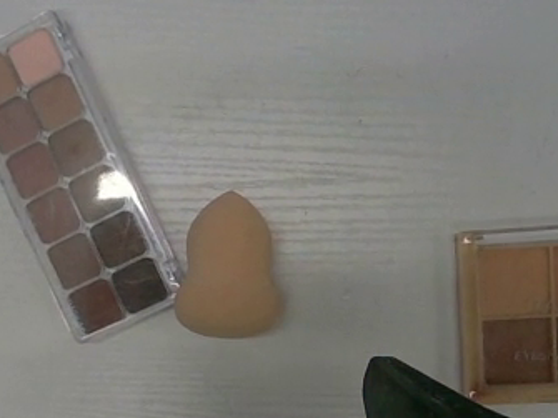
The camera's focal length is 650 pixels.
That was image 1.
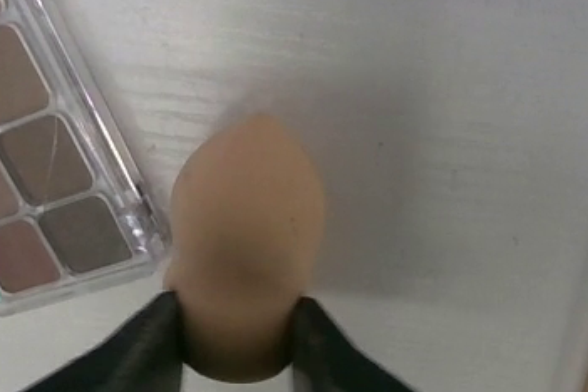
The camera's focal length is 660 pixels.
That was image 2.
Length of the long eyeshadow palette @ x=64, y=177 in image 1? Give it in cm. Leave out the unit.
13.0
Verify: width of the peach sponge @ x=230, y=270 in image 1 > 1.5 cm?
Yep.
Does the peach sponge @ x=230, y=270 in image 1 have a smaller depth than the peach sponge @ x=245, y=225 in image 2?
Nope.
